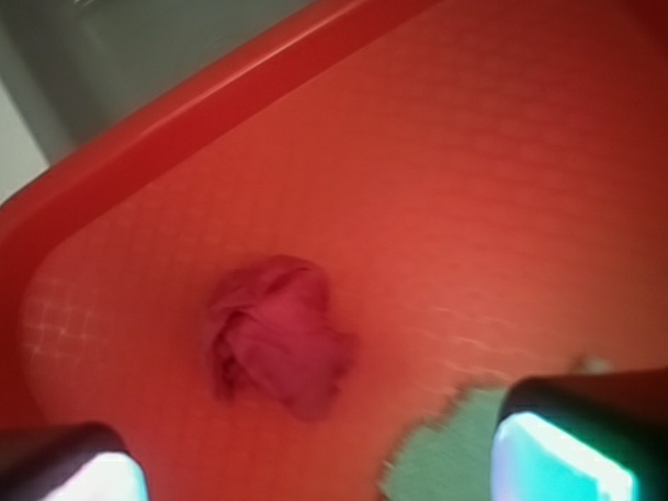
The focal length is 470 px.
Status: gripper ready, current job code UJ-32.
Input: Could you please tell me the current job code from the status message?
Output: UJ-32
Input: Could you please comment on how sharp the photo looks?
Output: The photo looks soft and somewhat blurry.
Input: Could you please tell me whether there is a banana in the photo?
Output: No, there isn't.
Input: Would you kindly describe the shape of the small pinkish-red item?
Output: An irregular, crumpled bundle.
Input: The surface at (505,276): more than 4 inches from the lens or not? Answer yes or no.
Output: yes
